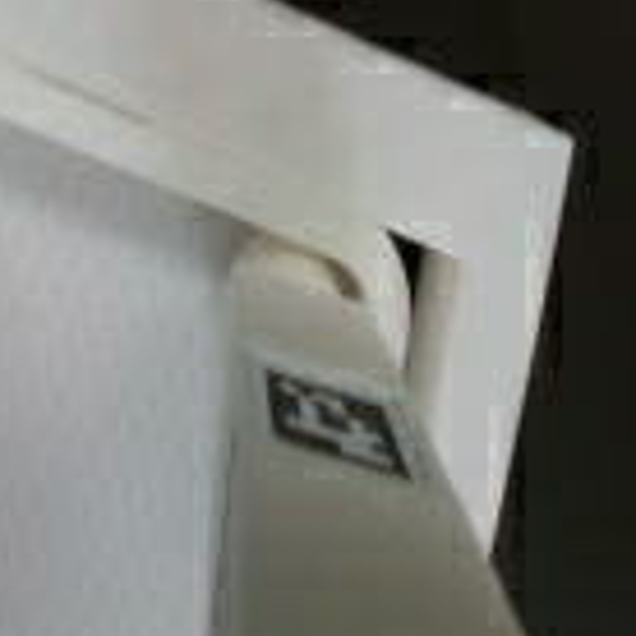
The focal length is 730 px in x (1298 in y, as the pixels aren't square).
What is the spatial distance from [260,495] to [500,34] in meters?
0.129

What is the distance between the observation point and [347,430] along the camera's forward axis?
10.8 cm

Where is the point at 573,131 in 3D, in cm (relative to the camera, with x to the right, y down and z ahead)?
(6.7, -2.7, 19.6)

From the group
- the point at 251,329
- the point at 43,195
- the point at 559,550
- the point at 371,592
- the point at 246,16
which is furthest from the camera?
the point at 559,550

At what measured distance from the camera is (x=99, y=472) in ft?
0.638

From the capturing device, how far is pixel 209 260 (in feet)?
0.620

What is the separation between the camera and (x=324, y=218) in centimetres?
16.5

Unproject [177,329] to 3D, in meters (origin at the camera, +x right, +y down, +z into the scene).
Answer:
(-0.037, 0.002, 0.191)

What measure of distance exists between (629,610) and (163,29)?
0.164 metres

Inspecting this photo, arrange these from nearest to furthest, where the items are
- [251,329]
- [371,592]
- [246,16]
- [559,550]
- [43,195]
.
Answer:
[371,592], [251,329], [246,16], [43,195], [559,550]

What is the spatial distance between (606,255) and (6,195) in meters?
0.158

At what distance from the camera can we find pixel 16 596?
0.648 feet

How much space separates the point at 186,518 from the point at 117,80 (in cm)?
7.5

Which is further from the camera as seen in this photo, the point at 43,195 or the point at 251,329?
the point at 43,195

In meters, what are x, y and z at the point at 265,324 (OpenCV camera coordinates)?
(-0.010, 0.001, 0.136)

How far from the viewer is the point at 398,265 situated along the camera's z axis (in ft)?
0.546

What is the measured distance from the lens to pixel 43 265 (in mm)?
184

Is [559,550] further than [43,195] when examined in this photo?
Yes

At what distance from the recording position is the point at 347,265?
16.8 centimetres

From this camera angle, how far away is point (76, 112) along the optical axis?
0.506 feet

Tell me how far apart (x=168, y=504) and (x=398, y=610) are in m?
0.133

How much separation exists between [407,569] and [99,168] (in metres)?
0.125

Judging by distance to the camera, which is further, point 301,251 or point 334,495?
point 301,251
